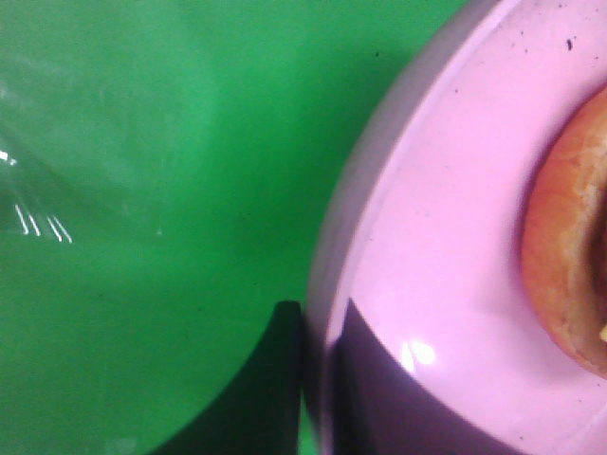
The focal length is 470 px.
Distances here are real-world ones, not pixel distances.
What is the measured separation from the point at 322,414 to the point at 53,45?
0.141m

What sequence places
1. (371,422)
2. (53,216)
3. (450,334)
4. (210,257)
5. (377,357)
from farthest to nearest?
(210,257) → (53,216) → (450,334) → (377,357) → (371,422)

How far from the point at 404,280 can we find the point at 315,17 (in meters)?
0.128

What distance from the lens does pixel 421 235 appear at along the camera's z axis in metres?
0.125

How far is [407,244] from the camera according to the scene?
0.122 metres

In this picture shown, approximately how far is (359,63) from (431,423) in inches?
7.11

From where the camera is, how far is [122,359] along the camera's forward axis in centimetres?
19.6

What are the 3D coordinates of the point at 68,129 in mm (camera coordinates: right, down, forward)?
(-81, -27, 164)

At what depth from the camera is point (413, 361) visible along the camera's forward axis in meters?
0.129

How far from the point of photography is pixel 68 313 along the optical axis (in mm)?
181

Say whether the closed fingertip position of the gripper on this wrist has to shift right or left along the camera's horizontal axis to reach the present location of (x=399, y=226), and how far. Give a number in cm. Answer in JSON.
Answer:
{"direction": "right", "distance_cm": 2.4}

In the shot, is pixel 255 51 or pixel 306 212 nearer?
pixel 255 51

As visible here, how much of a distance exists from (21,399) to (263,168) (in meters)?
0.128

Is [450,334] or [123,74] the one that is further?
[123,74]

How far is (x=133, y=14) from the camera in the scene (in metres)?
0.165

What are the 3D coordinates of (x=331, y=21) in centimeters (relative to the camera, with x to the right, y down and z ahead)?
(1.2, -8.1, 20.5)

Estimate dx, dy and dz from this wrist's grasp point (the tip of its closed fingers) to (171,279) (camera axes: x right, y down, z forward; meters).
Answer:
(-0.055, -0.002, 0.078)

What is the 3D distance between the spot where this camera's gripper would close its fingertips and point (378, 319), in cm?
1.9

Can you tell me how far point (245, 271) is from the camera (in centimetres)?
21.8

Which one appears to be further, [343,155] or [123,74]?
[343,155]

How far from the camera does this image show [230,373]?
227mm

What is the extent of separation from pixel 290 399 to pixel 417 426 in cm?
2.1

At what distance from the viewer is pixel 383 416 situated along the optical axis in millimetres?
70

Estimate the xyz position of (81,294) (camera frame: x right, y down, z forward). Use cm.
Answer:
(-8.4, 3.2, 18.1)

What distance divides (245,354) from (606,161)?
171 millimetres

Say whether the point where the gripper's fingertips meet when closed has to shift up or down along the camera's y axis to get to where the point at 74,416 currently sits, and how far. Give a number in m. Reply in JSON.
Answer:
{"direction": "down", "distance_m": 0.051}

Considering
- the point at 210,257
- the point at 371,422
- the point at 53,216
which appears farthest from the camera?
the point at 210,257
